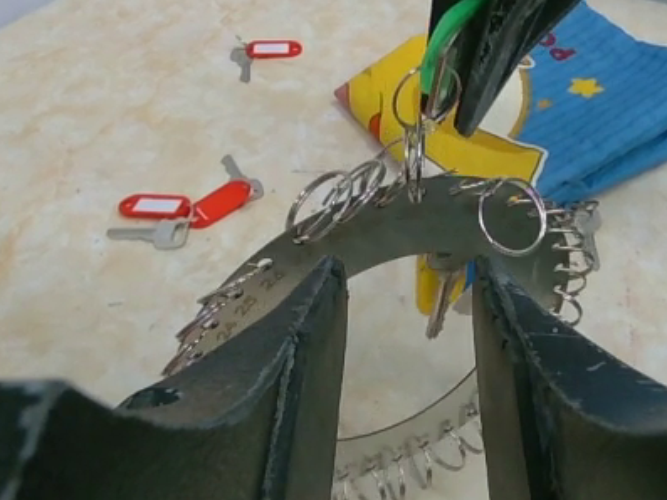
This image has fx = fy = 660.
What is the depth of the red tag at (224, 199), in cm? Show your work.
Physical size ≈ 4.5 cm
Edge pixels: (190, 221), (249, 185)
Size in pixels = sqrt((249 - 190)^2 + (221 - 185)^2) = 69 px
Depth = focal length * physical size / size in pixels = 660 * 4.5 / 69 = 43.0 cm
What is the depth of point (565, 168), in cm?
42.0
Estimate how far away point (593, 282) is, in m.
0.392
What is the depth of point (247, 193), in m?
0.440
